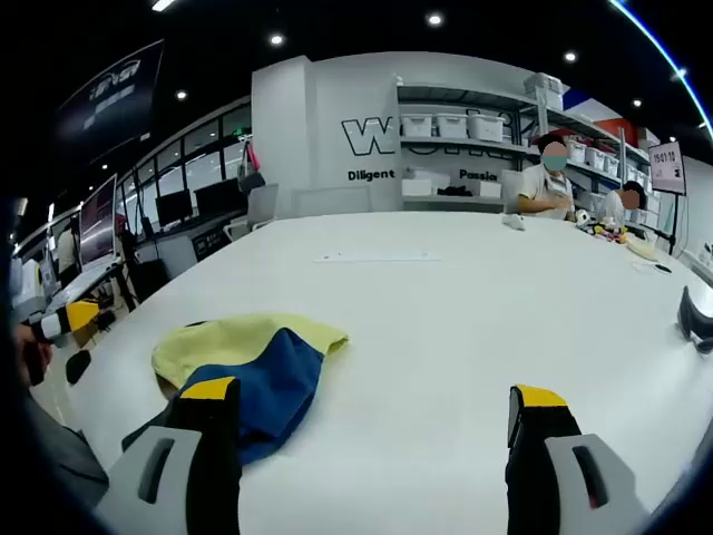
- Does point (275, 412) appear deeper in the image than the garment at pixel (240, 354)? (Y/N)
= N
- Does point (344, 85) appear deeper in the image than point (280, 326)? (Y/N)
= Y
- Does point (315, 287) appear deeper in the image than point (305, 140)? (Y/N)
= N
- Does point (351, 367) appear deeper in the image than point (232, 157)? (Y/N)
= N
- Length of the straight line joining the garment at pixel (240, 354) and point (275, 412)? Measure in inches. No need to be exact. Number only.
= 4
- Roughly how far is point (344, 85) from point (232, 157) in the actual scene? Measure in inches. No need to be exact. Number only.
= 79
- Distance from point (280, 326) to point (351, 367)? Measure in inches. No need to be exact. Number only.
= 3
- What's the straight distance from point (315, 287) over to point (305, 140)? Measure in inches. No need to be exact. Number only.
= 93
